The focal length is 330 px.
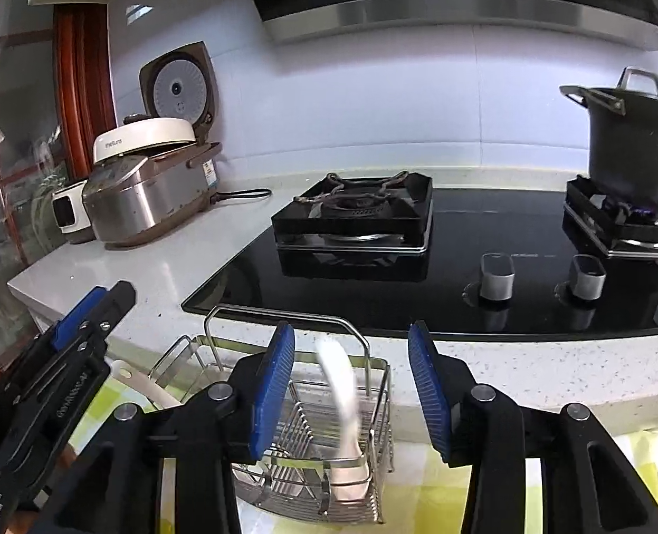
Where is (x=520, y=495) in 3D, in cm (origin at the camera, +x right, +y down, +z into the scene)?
(3.7, 4.7, 4.4)

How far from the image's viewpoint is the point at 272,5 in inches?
19.67

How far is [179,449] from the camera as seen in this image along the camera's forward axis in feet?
0.21

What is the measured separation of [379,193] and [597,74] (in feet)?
2.03

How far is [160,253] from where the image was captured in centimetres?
56.2

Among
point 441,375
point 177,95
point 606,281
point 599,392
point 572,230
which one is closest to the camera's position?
point 441,375

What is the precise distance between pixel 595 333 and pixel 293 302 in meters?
0.31

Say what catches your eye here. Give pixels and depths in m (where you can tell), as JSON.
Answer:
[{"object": "dark pot", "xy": [638, 151]}, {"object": "white counter", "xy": [559, 373], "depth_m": 0.202}, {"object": "steel wire utensil rack", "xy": [374, 435]}, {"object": "black glass hob", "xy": [507, 229]}, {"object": "white spoon", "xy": [342, 394]}]

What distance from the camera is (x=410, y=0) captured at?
0.45m

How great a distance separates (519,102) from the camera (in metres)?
0.56

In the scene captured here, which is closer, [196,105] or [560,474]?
[560,474]

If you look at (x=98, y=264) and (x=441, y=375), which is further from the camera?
(x=98, y=264)

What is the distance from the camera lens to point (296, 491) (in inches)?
8.23

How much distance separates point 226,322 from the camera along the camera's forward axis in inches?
13.35

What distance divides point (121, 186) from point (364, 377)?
1.935 feet

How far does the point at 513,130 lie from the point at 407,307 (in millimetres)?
553

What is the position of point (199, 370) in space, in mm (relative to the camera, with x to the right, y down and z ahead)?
(-125, 100, 285)

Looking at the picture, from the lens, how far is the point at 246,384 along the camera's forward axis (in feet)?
0.31
